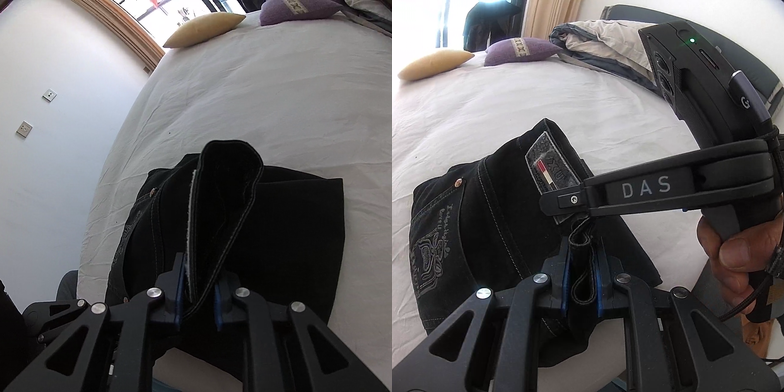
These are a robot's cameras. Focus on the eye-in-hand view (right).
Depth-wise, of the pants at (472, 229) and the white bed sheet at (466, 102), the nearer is the pants.
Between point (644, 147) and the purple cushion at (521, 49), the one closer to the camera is point (644, 147).
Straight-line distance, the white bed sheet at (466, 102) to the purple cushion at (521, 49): 61 centimetres.
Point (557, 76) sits 71 centimetres from the camera.
